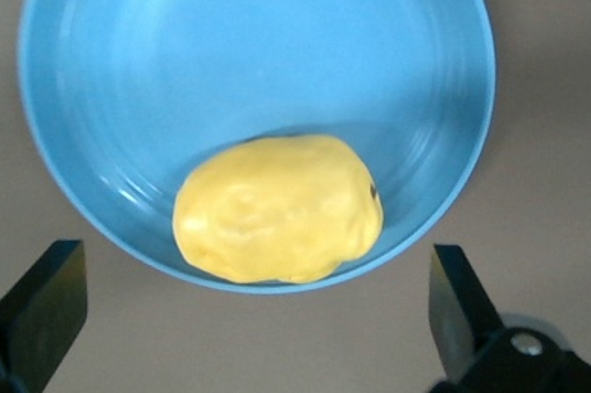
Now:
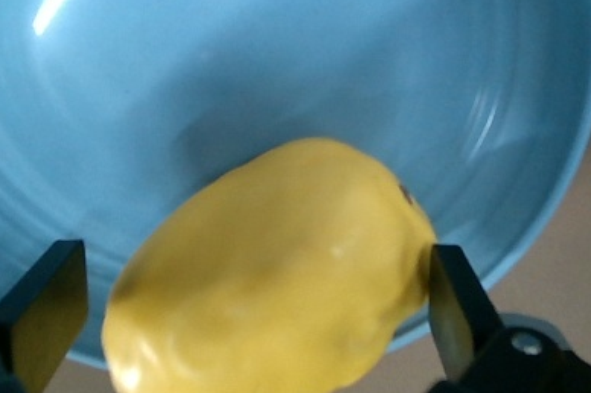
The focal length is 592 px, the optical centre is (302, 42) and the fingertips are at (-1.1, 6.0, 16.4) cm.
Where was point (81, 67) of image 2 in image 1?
[179, 50]
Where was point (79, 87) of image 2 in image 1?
[178, 62]
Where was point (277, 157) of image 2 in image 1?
[304, 139]
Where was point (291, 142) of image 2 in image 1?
[315, 134]
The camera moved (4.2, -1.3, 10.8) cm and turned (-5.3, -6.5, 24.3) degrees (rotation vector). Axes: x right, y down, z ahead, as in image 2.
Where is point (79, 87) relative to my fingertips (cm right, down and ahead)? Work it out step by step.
Match in image 1: (178, 62)
Lens distortion: small
Without the rotation = (178, 62) rotated by (5.3, 6.5, -24.3) degrees = (252, 43)
Shift in x = 252 - 79 = 173 px
Pixels from centre = 252 - 302 = -50 px
Depth = (focal length · move right - pixels from centre · move ahead) / shift = (592 · 4.2 - (-50) · 10.8) / 173 = (2486.4 - (-540)) / 173 = 3026.4 / 173 = 17.5 cm
Right of the camera = (x - centre x) · depth / focal length = (79 - 302) · 17.5 / 592 = -6.6 cm
Down from the camera = (y - centre y) · depth / focal length = (87 - 42) · 17.5 / 592 = 1.3 cm
Offset = (right, down, depth) - fingertips = (-6.6, 1.3, 17.5) - (-1.1, 6.0, 16.4) = (-5.5, -4.7, 1.1) cm
If I closed now, would that point be between the fingertips? no
